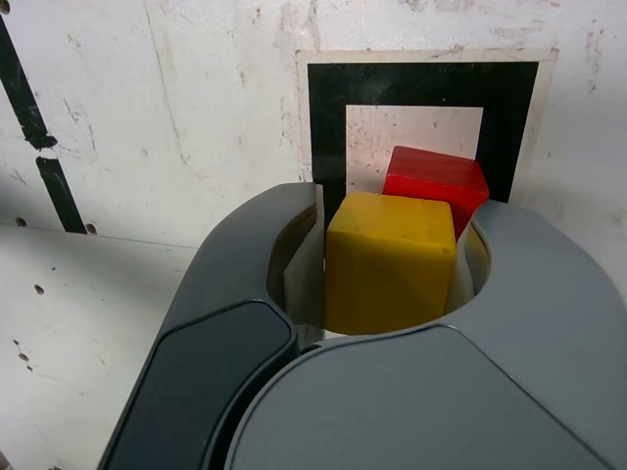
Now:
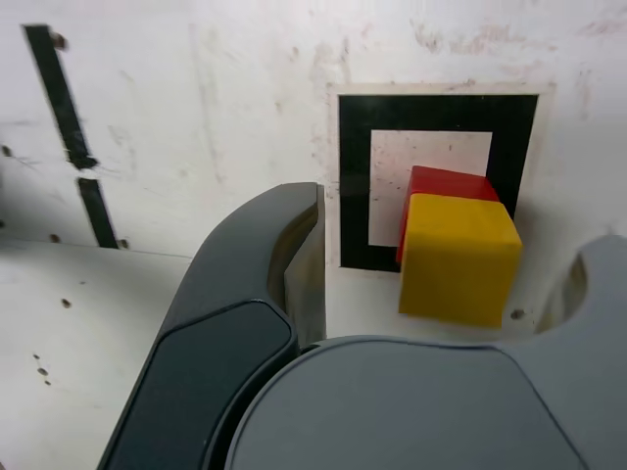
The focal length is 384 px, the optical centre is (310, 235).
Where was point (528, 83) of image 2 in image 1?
[526, 49]
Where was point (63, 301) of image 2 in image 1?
[36, 287]
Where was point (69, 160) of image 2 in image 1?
[25, 138]
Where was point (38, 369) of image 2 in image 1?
[19, 355]
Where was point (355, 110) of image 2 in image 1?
[327, 81]
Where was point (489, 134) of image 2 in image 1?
[479, 110]
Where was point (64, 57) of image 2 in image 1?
[6, 21]
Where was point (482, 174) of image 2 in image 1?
[471, 157]
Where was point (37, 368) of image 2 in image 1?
[18, 354]
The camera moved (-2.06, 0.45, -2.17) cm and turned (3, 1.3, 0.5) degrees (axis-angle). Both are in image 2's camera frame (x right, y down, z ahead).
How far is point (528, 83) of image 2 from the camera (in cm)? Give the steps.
In image 1: (526, 49)
Lens distortion: small
Without the rotation = (526, 49) rotated by (-3, -1.3, -0.5) degrees = (508, 74)
Parallax in x = 508 - 528 = -20 px
Pixels from centre = 508 - 310 = 198 px
Depth = (focal length × move right - pixels from centre × move ahead) / parallax = (384 × (-2.06) - 198 × (-2.17)) / (-20) = (-791.04 - (-429.66)) / (-20) = -361.38 / (-20) = 18.1 cm
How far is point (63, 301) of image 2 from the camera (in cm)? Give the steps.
In image 1: (36, 287)
Lens distortion: small
Without the rotation = (36, 287) rotated by (-3, -1.3, -0.5) degrees = (21, 311)
Parallax in x = 21 - 63 = -42 px
Pixels from centre = 21 - 310 = -289 px
Depth = (focal length × move right - pixels from centre × move ahead) / parallax = (384 × (-2.06) - (-289) × (-2.17)) / (-42) = (-791.04 - 627.13) / (-42) = -1418.17 / (-42) = 33.8 cm
